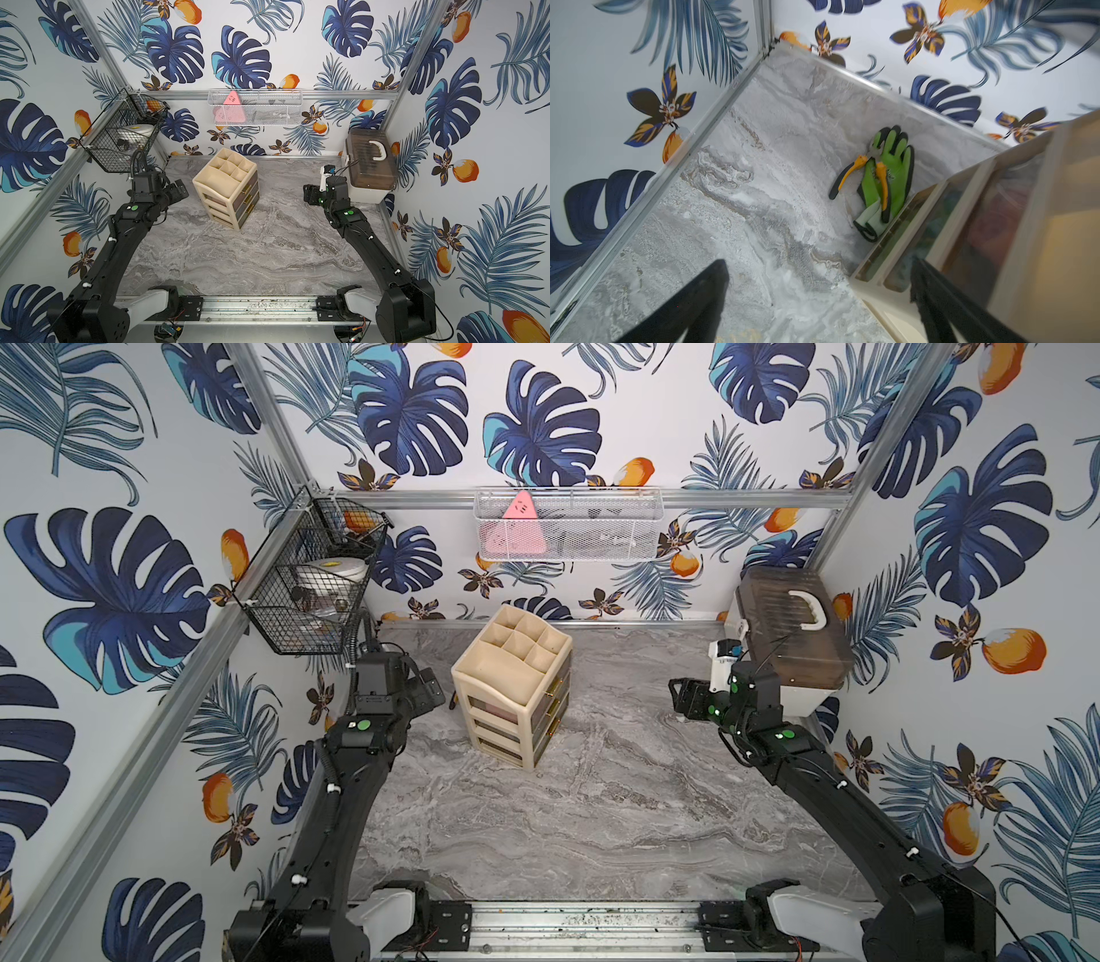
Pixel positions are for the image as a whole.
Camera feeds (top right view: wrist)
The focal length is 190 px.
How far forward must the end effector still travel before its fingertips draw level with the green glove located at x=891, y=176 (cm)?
About 26.7 centimetres, forward only.
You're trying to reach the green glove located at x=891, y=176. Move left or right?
Right for the green glove located at x=891, y=176.
